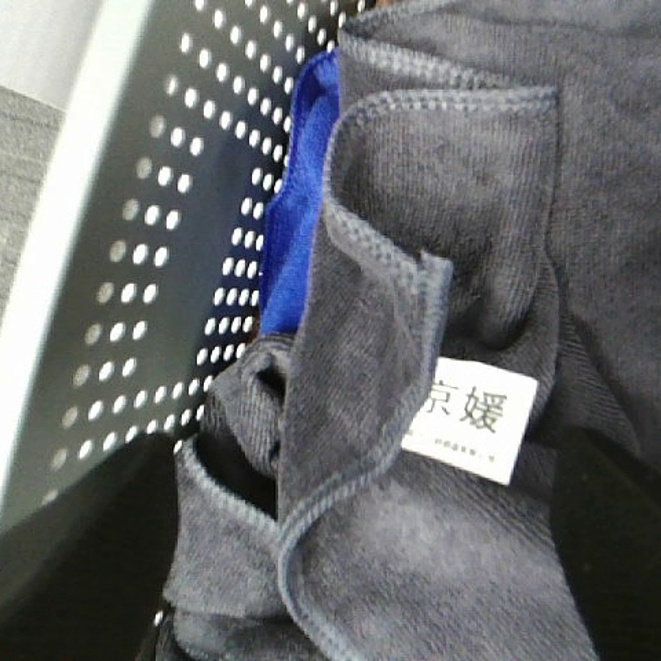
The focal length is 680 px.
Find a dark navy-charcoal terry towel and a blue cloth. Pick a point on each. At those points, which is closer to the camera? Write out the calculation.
Dark navy-charcoal terry towel: at (475, 247), depth ≈ 18.1 cm
Blue cloth: at (292, 221), depth ≈ 22.4 cm
Comparison: 18.1 < 22.4
Closer to the camera: dark navy-charcoal terry towel
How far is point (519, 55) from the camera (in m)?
0.185
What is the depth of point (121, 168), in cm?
15.2
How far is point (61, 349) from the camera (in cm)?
15.1
